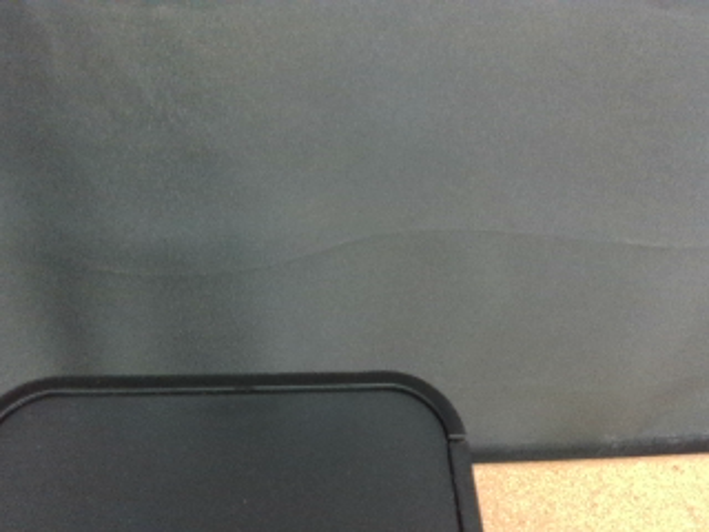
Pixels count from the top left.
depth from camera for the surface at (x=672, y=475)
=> 50.2 centimetres
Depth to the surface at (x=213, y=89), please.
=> 27.0 centimetres
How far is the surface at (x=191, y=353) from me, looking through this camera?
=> 37.8 centimetres
